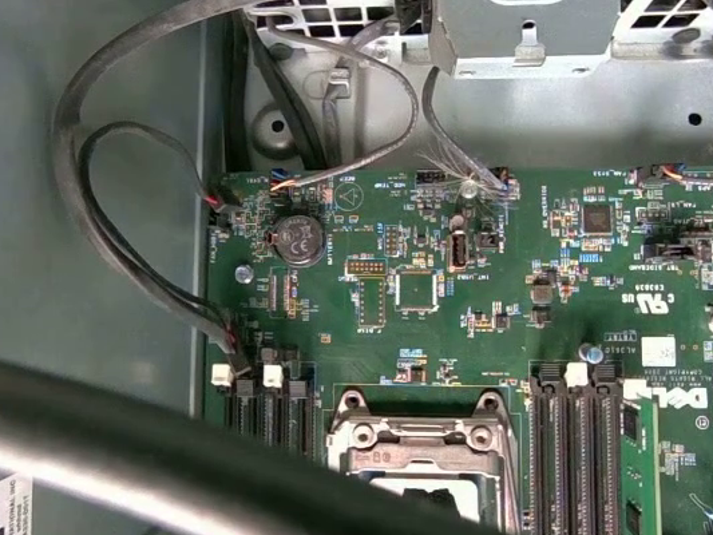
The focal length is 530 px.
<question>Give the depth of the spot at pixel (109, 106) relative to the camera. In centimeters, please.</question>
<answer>That's 16cm.</answer>
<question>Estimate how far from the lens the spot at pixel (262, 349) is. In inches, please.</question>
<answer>About 9in.</answer>
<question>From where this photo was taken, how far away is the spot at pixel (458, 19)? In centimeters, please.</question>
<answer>I'd estimate 14cm.</answer>
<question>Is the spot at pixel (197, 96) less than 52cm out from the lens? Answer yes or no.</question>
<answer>Yes.</answer>
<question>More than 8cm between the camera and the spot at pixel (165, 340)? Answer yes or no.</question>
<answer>Yes.</answer>
